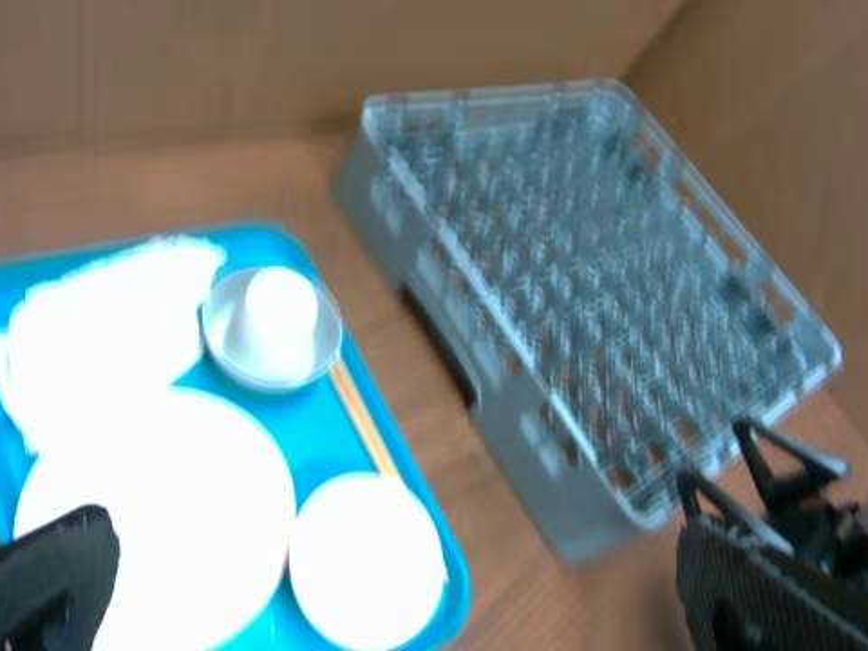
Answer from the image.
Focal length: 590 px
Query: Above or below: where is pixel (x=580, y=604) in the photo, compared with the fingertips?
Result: Below
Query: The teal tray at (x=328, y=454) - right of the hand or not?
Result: No
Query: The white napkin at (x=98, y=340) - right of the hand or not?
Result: No
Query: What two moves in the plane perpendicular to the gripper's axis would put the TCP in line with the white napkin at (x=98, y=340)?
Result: Left by 22.8 cm, down by 13.2 cm
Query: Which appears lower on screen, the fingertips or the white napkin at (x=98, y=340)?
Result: The fingertips
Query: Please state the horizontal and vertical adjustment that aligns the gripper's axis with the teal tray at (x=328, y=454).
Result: Left by 6.2 cm, down by 25.2 cm
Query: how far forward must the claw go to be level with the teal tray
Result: 33.9 cm
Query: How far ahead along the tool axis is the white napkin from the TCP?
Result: 32.3 cm
